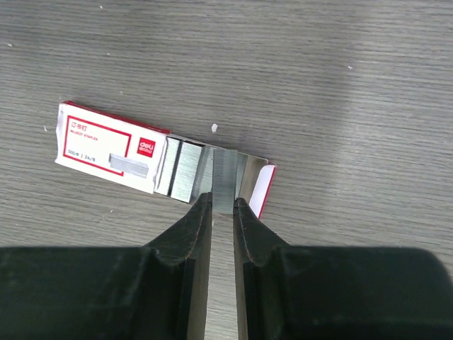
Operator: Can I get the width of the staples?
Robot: 0.5 inches
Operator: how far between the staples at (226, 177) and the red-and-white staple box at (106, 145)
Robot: 3.0 inches
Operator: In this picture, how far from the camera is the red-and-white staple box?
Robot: 6.5 inches
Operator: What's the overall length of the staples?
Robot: 1.4 inches
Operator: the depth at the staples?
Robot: 5.8 inches
